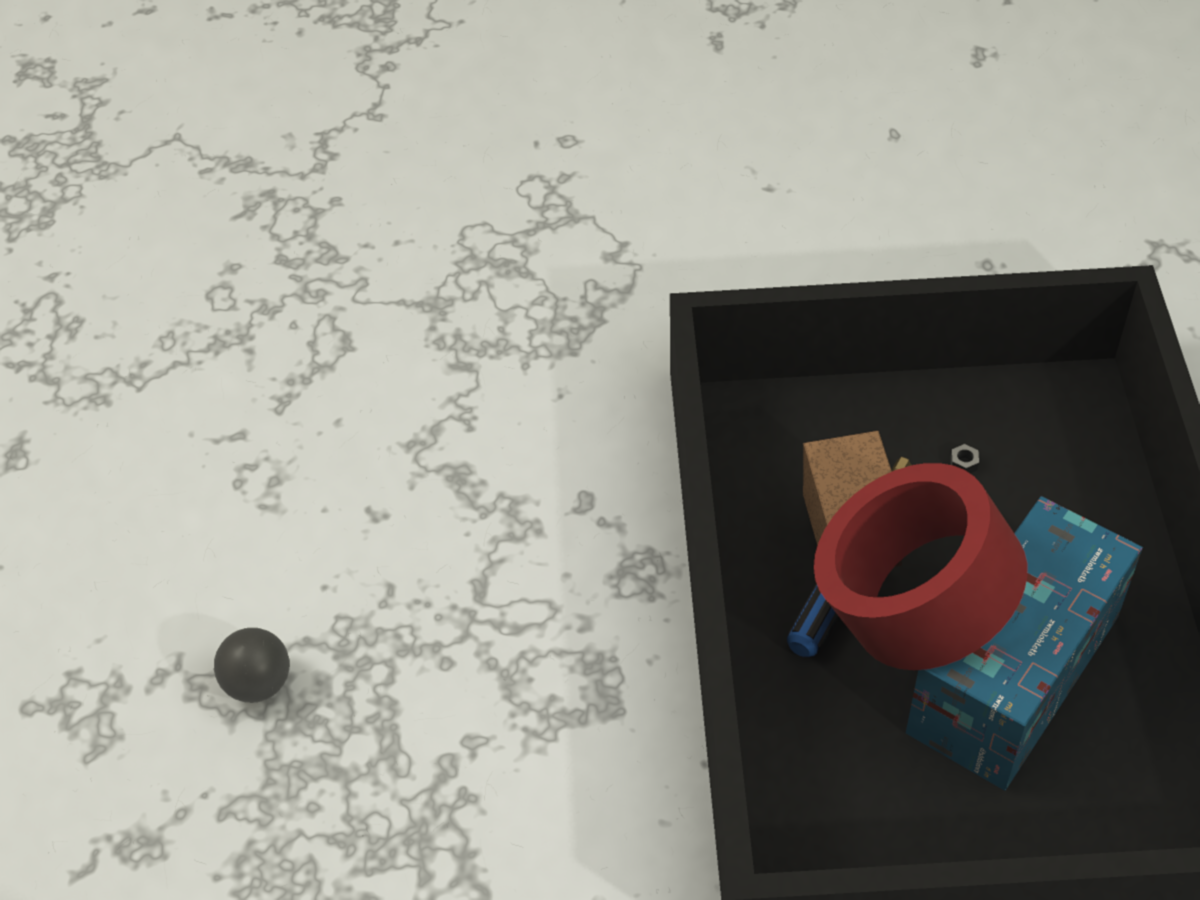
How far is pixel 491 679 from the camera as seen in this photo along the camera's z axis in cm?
102.4

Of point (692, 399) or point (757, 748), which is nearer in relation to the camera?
point (757, 748)

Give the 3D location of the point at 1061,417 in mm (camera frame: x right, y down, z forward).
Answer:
(291, -20, 1126)

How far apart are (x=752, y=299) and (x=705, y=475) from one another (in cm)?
14.0

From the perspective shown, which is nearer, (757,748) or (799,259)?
(757,748)

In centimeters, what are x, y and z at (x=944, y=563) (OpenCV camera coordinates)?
(20.4, 6.7, 106.0)

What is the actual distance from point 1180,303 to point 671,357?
34.7cm

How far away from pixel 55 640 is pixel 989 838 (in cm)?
54.5

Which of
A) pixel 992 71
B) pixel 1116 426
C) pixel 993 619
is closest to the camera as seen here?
pixel 993 619

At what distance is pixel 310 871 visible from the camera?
3.129 feet

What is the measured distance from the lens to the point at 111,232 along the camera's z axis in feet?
4.140

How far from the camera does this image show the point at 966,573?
0.894 metres

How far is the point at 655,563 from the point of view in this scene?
3.512 ft

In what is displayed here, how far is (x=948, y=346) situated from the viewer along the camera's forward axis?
3.733 ft

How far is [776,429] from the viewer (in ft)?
3.699

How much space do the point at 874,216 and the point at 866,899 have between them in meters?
0.544

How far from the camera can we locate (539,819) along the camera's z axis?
0.968 metres

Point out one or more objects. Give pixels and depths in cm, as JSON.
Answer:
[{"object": "nut", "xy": [967, 454], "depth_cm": 110.5}, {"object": "box", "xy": [1032, 649], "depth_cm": 93.8}]
